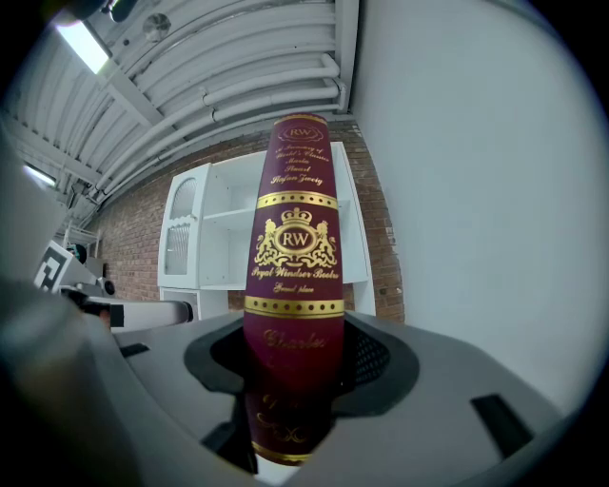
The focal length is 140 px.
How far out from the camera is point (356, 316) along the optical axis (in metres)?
0.088

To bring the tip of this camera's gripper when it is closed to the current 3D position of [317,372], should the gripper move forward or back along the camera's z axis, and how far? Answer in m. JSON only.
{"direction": "back", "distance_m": 0.044}

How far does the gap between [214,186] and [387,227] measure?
3.415ft

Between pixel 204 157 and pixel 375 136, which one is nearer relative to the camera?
pixel 375 136

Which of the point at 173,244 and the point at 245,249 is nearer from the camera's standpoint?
the point at 173,244

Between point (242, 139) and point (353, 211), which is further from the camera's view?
point (242, 139)

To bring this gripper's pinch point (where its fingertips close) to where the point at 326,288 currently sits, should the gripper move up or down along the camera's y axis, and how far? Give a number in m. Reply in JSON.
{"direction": "up", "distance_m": 0.028}

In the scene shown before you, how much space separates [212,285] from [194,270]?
0.102m

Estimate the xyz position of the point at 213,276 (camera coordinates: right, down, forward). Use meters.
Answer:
(-0.451, 0.170, 0.628)

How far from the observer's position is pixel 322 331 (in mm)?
67

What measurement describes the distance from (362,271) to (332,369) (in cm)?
48.0

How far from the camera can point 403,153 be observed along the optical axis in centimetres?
57.8

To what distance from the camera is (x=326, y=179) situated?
0.092m

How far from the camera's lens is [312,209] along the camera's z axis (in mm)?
81

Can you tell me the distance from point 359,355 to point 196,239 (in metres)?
0.706

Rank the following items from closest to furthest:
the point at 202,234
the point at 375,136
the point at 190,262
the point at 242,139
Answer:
the point at 190,262
the point at 202,234
the point at 375,136
the point at 242,139

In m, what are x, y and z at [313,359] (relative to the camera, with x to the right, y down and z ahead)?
(0.004, 0.062, 0.063)

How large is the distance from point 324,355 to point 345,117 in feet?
5.264

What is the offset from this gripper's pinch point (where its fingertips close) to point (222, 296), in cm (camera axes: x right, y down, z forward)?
(-43.8, 23.9, 57.5)

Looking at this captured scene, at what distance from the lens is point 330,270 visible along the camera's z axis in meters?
0.077

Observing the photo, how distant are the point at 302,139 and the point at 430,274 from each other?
0.735 m

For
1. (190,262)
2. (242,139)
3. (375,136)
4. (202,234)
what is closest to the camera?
(190,262)

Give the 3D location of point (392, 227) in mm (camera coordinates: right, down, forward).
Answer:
(544, -88, 818)

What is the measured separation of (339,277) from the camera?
0.266 feet

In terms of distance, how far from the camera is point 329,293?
0.242ft

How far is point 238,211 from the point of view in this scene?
0.580 m

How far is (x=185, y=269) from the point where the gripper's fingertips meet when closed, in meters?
0.685
